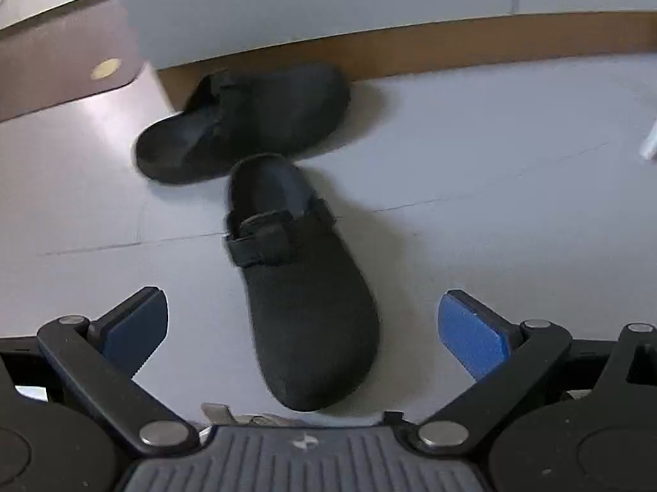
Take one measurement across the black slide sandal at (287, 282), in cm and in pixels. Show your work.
Real size ≈ 10.4 cm
Opposite edges: (247, 293), (355, 264)
Apparent size = √((355 − 247)² + (293 − 264)²) = 112 px
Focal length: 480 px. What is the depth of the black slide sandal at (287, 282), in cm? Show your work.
Distance = focal length × real size / apparent size = 480 × 10.4 / 112 = 44.6 cm
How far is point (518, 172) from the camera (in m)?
0.529
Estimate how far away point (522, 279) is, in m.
0.448
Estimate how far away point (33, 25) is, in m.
1.037
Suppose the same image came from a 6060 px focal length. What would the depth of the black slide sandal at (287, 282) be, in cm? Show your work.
Distance = focal length × real size / apparent size = 6060 × 10.4 / 112 = 562.7 cm
